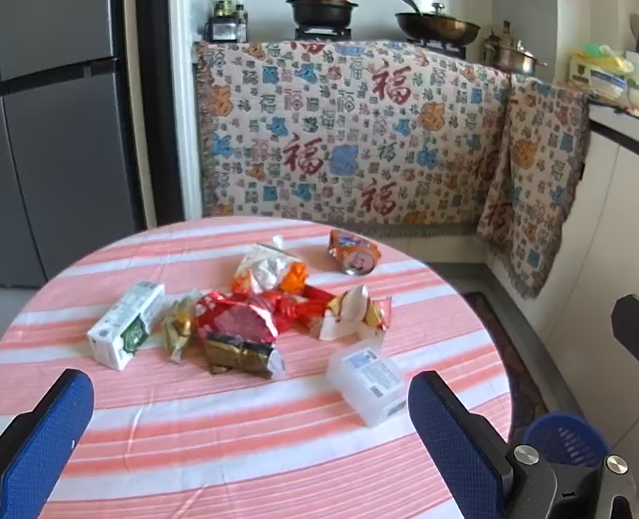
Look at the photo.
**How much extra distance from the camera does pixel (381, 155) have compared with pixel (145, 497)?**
Roughly 35.6 inches.

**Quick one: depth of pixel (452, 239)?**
I'd estimate 54.4 inches.

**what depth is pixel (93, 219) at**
About 43.7 inches from the camera.

